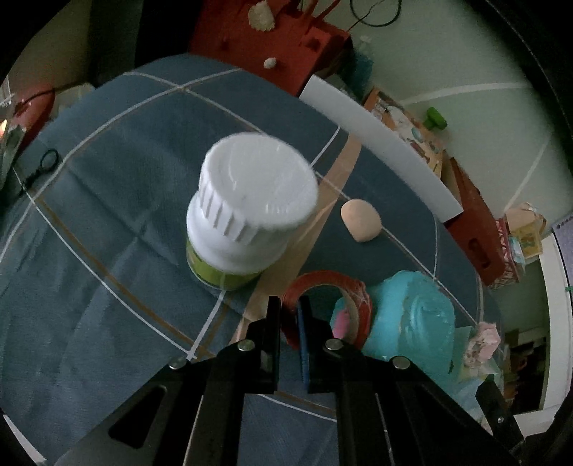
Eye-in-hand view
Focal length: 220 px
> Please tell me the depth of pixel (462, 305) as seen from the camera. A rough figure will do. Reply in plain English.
Somewhere near 0.29 metres.
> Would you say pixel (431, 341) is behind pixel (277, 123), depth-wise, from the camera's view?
no
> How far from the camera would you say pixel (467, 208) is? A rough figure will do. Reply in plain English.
It's roughly 0.39 metres from the lens.
